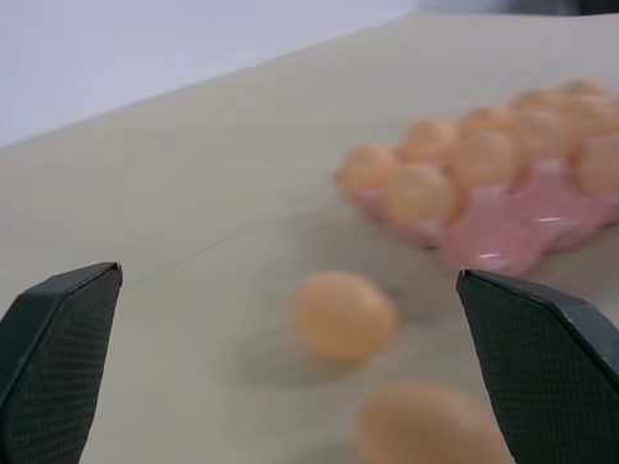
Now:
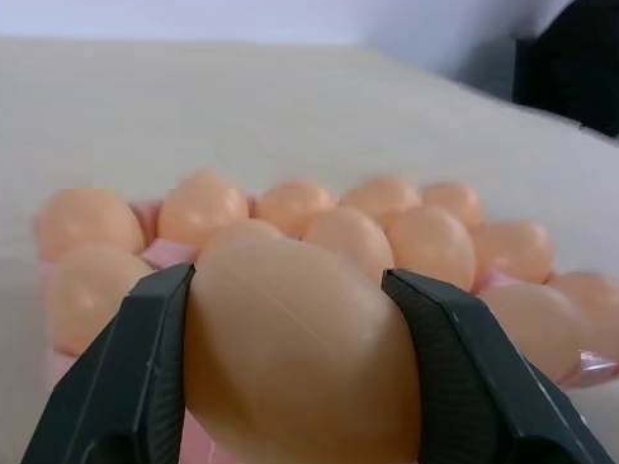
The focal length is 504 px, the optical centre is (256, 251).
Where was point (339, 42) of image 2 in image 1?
[395, 16]
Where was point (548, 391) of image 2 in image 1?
on the gripper
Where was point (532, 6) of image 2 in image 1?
out of view
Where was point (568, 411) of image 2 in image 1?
on the gripper
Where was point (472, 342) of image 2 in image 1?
on the gripper
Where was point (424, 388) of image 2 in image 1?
on the gripper
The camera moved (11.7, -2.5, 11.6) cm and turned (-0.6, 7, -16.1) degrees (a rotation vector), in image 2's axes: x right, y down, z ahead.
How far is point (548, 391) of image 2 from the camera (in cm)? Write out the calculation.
Match in image 1: it moves with the camera, so can't triangulate
Depth ≈ 6.4 cm
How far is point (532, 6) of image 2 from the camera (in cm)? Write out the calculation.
Match in image 1: out of view, so can't triangulate
Depth ≈ 95.2 cm
